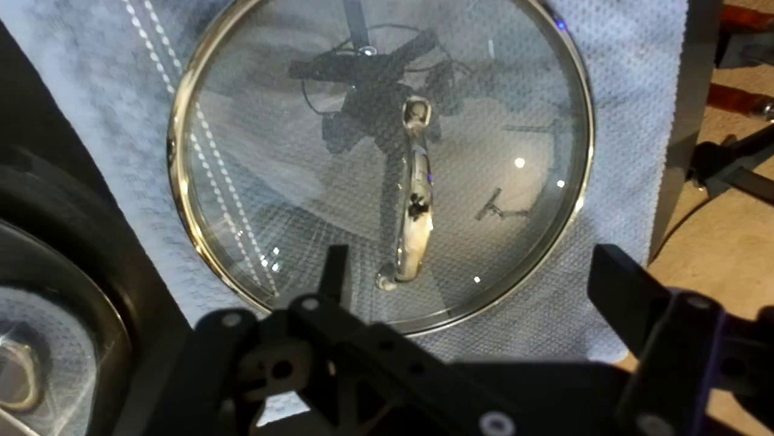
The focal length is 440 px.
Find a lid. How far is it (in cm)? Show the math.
Pixel: (345, 94)
Edge pixels: (170, 166), (588, 166)
Apparent size = 588 - 170 = 418 px
Physical size ≈ 24.4 cm
Depth = focal length × physical size / apparent size = 440 × 24.4 / 418 = 25.7 cm
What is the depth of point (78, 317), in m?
0.277
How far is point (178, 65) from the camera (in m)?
0.225
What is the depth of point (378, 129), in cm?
25.5
